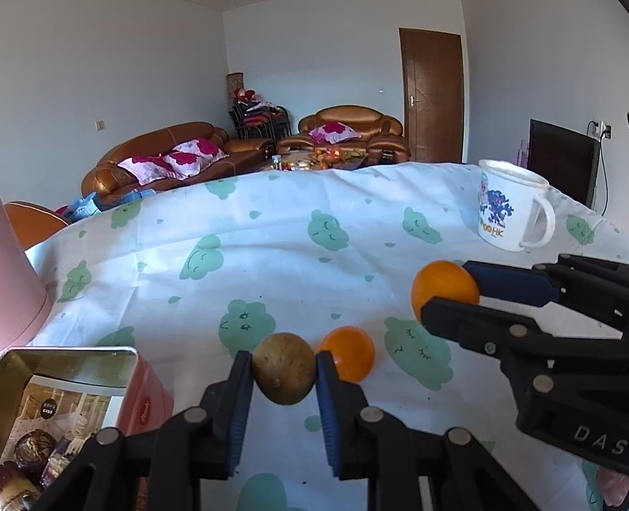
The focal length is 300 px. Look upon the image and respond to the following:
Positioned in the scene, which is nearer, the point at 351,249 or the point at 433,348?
the point at 433,348

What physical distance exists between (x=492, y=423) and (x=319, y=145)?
10.771 feet

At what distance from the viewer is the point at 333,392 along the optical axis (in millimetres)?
86

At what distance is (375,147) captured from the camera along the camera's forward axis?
122.28 inches

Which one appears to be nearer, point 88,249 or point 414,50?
point 88,249

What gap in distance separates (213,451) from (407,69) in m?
4.471

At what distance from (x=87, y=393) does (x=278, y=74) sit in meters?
4.567

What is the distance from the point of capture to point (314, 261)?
287 mm

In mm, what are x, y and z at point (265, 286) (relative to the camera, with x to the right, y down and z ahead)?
(-44, 28, 260)

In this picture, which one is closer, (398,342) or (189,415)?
(189,415)

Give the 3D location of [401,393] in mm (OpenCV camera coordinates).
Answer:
(55, 83, 160)

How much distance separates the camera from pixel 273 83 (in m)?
3.819

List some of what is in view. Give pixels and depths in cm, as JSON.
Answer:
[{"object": "round brown-green kiwi-like fruit", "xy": [283, 368], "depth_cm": 10.0}]

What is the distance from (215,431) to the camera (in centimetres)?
6.6

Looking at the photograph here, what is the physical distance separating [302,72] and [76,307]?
438.0 centimetres

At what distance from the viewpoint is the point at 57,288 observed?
10.37 inches

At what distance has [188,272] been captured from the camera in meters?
0.286

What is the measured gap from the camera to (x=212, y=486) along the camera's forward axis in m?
0.107
